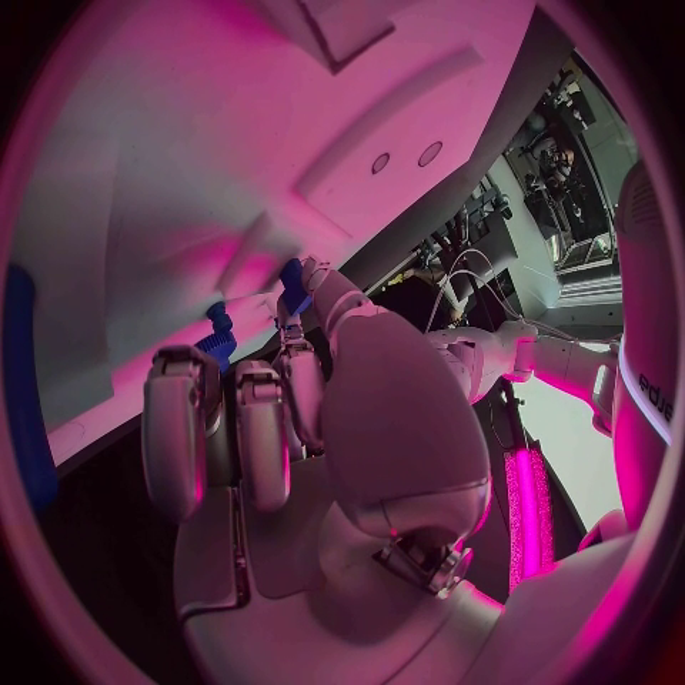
I'm trying to figure out if pixel (293, 230) or pixel (384, 207) is closer to the camera. Which? -> pixel (293, 230)
What's the distance from my viewpoint to pixel (473, 176)? -> approx. 24.2 centimeters
depth of pixel (288, 247) -> approx. 11.2 centimeters
Could you estimate how far pixel (267, 314) is from the camera? -> approx. 21.0 centimeters
Distance of pixel (270, 206) from the lens? -> approx. 7.9 centimeters
What's the camera's distance to pixel (179, 341)? -> approx. 10.9 centimeters
